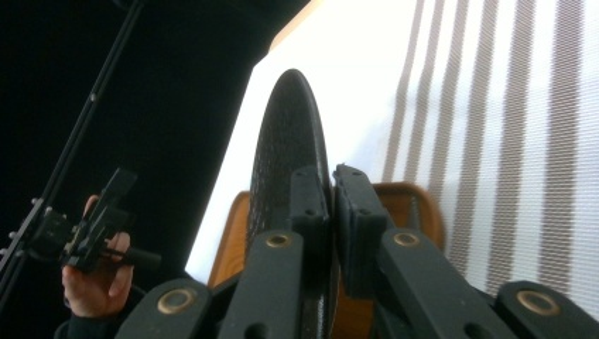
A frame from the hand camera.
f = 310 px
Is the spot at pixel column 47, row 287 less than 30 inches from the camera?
no
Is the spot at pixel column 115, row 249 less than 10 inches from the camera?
no
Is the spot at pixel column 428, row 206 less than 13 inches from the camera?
yes
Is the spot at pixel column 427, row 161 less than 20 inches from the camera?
yes
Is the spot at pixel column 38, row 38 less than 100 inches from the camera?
yes
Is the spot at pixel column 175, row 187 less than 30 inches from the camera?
no
